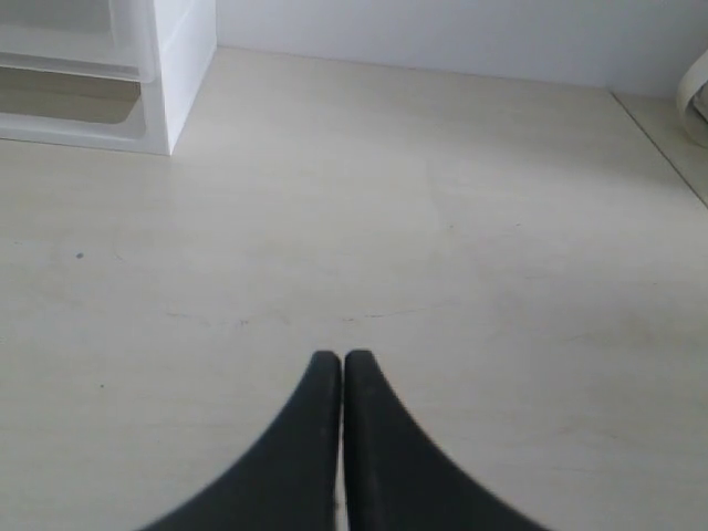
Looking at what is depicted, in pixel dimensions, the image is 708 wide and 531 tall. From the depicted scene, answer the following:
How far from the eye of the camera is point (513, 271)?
381 mm

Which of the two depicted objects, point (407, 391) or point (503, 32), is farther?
point (503, 32)

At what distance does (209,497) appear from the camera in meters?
0.07

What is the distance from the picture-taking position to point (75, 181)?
0.40 meters

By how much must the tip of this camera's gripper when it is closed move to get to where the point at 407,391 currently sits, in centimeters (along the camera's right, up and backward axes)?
(3.0, -4.7, -17.2)

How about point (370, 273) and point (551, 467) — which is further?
point (370, 273)

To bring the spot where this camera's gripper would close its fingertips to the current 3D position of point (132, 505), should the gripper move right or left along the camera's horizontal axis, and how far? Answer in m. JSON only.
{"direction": "left", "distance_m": 0.092}

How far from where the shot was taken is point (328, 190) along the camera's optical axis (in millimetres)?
429

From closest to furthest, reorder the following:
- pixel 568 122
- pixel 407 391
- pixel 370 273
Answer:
pixel 407 391
pixel 370 273
pixel 568 122

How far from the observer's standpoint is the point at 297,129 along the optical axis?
19.63 inches

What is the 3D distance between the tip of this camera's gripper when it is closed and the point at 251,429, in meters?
0.16

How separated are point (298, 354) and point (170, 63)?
267 mm

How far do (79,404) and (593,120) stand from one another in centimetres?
55.9

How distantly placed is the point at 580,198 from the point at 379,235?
19.2 cm

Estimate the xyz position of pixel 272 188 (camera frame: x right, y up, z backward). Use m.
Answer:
(-0.062, 0.042, -0.422)

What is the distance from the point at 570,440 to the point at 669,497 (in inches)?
1.94

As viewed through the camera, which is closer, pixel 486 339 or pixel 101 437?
pixel 101 437

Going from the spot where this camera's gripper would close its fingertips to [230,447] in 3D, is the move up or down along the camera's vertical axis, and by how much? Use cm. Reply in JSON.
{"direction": "down", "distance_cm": 6.4}

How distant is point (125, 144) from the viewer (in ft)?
1.44

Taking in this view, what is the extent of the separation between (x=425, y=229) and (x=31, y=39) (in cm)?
31.3

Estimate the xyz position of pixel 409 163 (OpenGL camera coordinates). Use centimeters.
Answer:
(5.0, 7.0, -47.8)

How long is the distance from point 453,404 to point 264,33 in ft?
1.60

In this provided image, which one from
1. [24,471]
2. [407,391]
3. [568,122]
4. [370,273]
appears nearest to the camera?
[24,471]

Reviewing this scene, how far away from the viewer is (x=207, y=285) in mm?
333

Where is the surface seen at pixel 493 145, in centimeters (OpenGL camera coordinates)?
(13.5, 9.3, -52.3)

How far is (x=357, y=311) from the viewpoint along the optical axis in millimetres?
333

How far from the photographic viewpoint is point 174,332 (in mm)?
303
